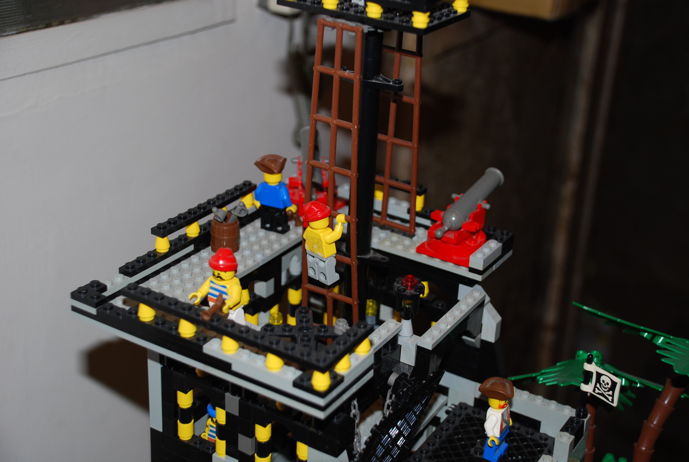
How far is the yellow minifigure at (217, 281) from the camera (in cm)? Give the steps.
Edge pixels: (223, 247), (223, 312)
True span ~ 3.0 cm
Apparent span = 312 - 247 = 65 px
Focal length ~ 1090 px
Depth = focal length * true span / apparent span = 1090 * 3.0 / 65 = 50.3 cm
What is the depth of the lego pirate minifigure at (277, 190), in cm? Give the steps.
Edge pixels: (264, 155), (283, 233)
True span ~ 4.5 cm
Apparent span = sqrt((283 - 264)**2 + (233 - 155)**2) = 80 px
Depth = focal length * true span / apparent span = 1090 * 4.5 / 80 = 61.3 cm
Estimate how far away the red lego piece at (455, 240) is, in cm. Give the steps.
Edge pixels: (420, 244), (484, 243)
True span ~ 3.5 cm
Apparent span = sqrt((484 - 420)**2 + (244 - 243)**2) = 64 px
Depth = focal length * true span / apparent span = 1090 * 3.5 / 64 = 59.6 cm
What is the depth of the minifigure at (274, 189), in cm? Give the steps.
Edge pixels: (264, 155), (282, 233)
True span ~ 4.5 cm
Apparent span = sqrt((282 - 264)**2 + (233 - 155)**2) = 80 px
Depth = focal length * true span / apparent span = 1090 * 4.5 / 80 = 61.3 cm
